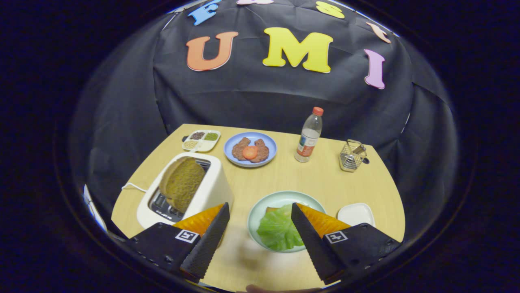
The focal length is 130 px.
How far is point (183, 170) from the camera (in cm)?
17.3
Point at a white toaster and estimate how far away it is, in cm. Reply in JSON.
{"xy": [213, 193], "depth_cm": 19.9}
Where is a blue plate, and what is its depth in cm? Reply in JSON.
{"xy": [253, 135], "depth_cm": 58.7}
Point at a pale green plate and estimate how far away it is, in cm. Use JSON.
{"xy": [278, 198], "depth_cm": 33.8}
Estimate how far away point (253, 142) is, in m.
0.561
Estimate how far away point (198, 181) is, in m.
0.197
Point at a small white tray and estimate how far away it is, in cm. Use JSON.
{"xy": [204, 145], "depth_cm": 50.7}
